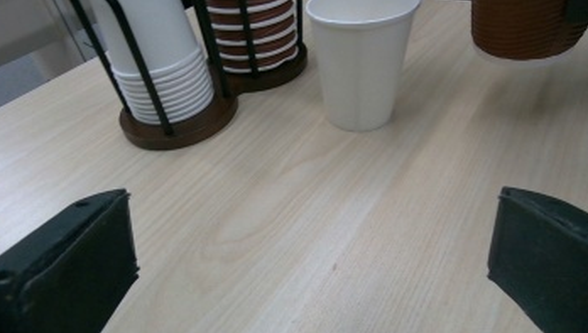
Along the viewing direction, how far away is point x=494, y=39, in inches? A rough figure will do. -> 9 in
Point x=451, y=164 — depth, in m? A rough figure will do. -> 0.26 m
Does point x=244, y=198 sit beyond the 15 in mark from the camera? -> nope
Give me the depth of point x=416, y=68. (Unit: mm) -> 354 mm
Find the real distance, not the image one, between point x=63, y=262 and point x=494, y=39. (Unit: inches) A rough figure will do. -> 10 in
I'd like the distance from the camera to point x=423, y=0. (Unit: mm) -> 472 mm
